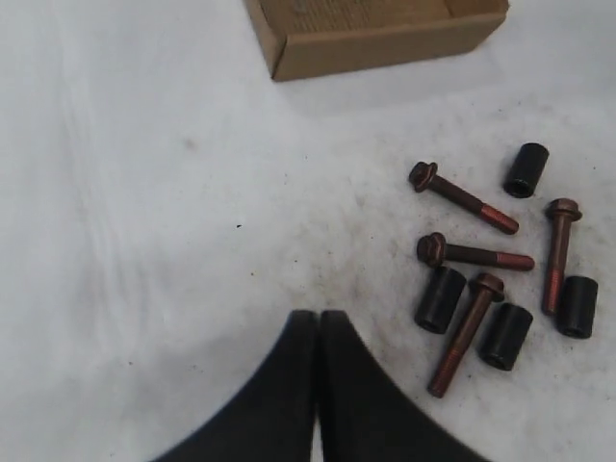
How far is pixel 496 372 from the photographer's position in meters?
0.26

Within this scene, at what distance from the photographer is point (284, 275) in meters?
0.25

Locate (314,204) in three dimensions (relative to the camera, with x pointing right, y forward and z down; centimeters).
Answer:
(0.3, 27.1, -0.3)

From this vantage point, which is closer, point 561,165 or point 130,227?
point 130,227

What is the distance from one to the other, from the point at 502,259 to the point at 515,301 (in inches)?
1.06

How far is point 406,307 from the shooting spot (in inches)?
10.39

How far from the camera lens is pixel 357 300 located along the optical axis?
258mm

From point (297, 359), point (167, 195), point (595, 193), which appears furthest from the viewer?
point (595, 193)

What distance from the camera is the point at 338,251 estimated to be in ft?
0.87

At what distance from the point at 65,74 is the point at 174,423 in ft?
0.62

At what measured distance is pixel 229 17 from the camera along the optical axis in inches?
11.73

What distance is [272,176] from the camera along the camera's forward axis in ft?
0.89

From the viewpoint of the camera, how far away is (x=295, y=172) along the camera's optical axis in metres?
0.27

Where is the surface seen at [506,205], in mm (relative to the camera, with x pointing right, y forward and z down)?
(126, 304, -3)

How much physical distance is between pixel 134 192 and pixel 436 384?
186 mm

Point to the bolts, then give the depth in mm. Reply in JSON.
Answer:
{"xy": [468, 202], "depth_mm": 288}

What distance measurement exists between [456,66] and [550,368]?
0.20 m

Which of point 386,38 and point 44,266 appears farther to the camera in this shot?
point 386,38
